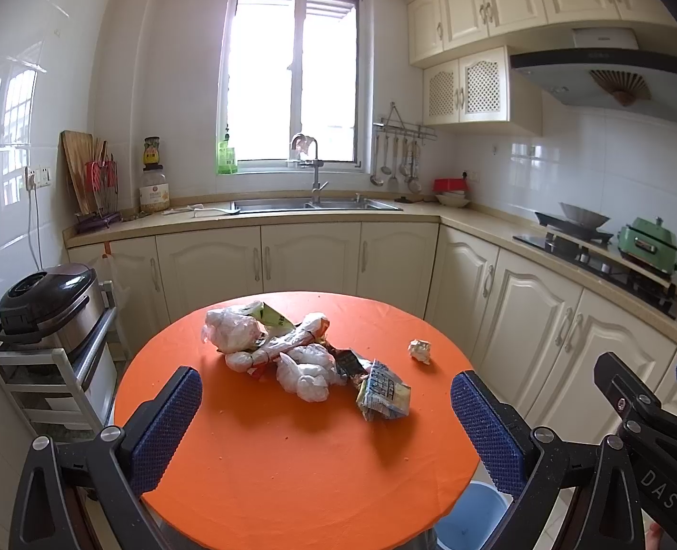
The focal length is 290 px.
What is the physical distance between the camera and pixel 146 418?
0.068 m

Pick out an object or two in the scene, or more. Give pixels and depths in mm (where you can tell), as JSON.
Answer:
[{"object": "green wrapper", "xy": [273, 317], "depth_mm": 426}, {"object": "round orange table", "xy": [277, 467], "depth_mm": 260}, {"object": "dark foil wrapper", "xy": [349, 362], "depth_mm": 405}, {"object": "bulging knotted clear-plastic bag", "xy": [232, 331]}]

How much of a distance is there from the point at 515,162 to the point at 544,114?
36.8 cm

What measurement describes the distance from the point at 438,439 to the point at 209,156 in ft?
5.180

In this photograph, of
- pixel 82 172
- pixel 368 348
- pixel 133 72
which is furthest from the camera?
pixel 133 72

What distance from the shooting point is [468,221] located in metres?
1.301

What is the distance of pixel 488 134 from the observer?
1531 mm

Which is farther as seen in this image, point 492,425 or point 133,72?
point 133,72

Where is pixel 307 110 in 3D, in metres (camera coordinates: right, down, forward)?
(-0.176, -0.988, 1.566)

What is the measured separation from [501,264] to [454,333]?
454mm

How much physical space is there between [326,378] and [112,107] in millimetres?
1527

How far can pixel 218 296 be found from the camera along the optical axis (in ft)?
3.694

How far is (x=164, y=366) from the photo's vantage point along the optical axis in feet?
1.280

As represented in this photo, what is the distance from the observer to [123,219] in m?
1.070

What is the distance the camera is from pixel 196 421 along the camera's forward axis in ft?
0.993

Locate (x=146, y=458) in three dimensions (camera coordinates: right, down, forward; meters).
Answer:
(-0.054, 0.052, 0.058)

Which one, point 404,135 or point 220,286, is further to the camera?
point 404,135

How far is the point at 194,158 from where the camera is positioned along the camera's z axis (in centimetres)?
134.4
